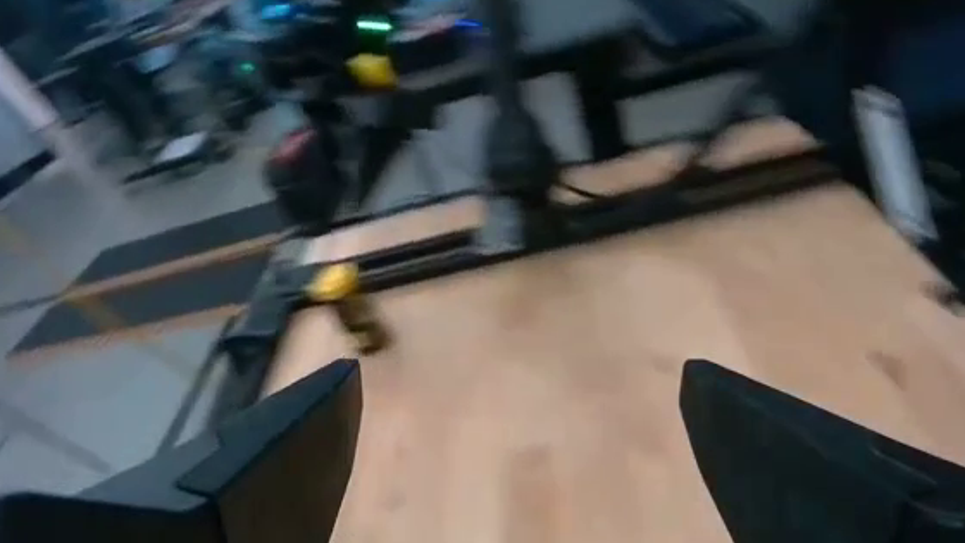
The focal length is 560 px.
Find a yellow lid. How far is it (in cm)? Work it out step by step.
Pixel: (333, 287)
Endpoints: (308, 287), (359, 277)
Apparent span = √((359 − 308)² + (287 − 277)²) = 52 px
True span ≈ 6.0 cm
Depth = focal length × true span ÷ apparent span = 560 × 6.0 ÷ 52 = 64.6 cm
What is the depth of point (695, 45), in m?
0.86
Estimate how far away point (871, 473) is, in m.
0.06
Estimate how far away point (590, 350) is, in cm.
57.1
